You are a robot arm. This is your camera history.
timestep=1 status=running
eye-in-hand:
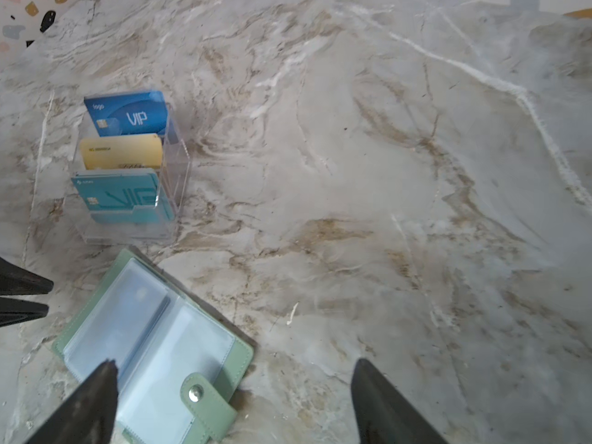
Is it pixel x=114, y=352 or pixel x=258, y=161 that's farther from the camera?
Pixel x=258, y=161
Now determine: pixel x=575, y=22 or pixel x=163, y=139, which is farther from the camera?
Pixel x=575, y=22
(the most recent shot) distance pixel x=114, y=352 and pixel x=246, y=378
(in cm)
11.2 centimeters
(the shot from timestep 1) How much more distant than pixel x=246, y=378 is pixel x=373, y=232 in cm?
4.1 centimeters
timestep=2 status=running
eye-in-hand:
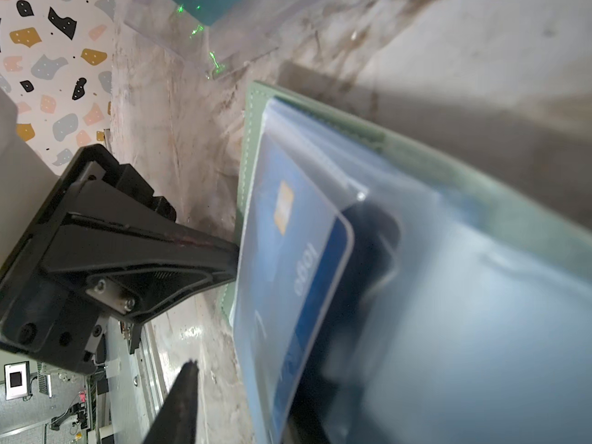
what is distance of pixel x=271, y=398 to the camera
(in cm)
8.3 centimeters
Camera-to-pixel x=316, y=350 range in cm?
7.9 centimeters
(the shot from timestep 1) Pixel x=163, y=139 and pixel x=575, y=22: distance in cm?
42.7 centimeters
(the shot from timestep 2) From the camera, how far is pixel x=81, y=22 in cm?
42.9 centimeters
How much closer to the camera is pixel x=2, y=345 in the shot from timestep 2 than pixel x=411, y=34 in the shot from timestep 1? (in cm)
26.9 centimeters
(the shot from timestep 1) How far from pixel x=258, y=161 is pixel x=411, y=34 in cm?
22.7 centimeters
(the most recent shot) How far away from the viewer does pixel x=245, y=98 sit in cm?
12.2 centimeters
